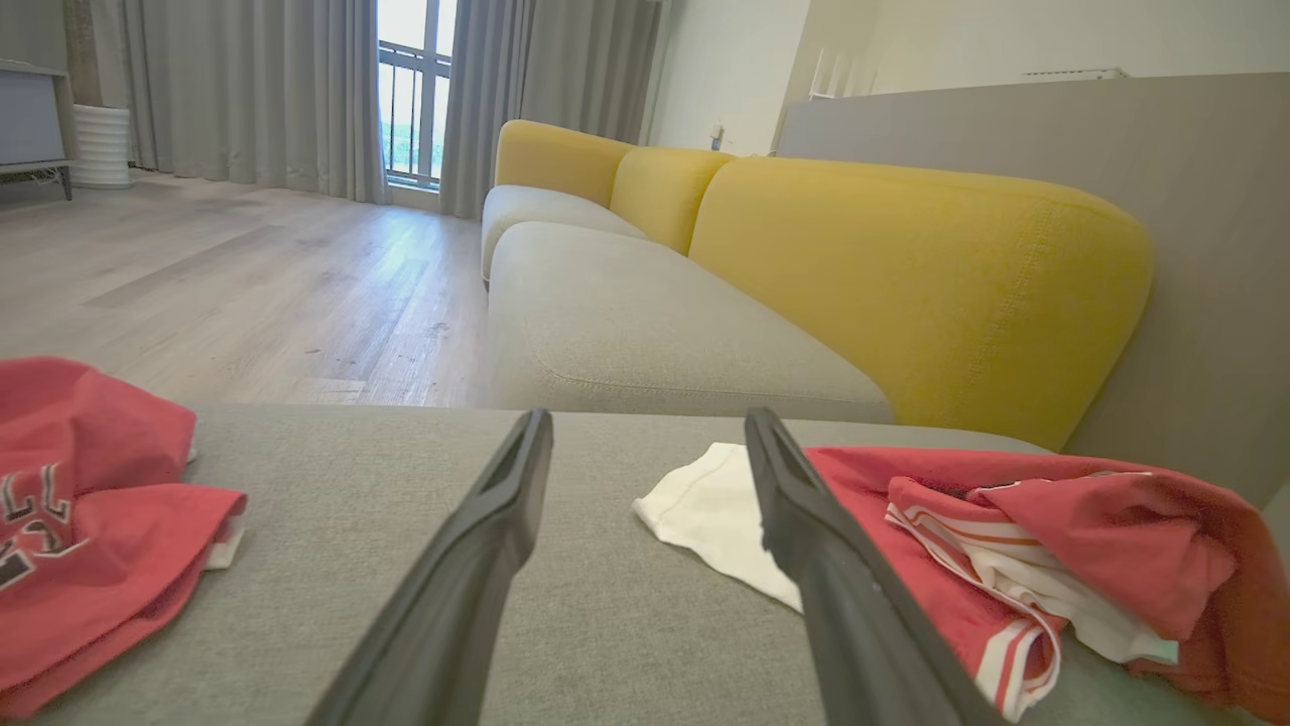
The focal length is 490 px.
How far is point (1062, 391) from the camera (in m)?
0.728
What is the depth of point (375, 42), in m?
2.819
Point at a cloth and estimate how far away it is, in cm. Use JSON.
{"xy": [109, 530], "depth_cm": 17.9}
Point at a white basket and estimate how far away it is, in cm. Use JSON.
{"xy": [101, 169], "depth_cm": 210.8}
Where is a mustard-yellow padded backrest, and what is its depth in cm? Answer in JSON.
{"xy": [964, 278], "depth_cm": 69.6}
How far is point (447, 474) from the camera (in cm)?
28.6
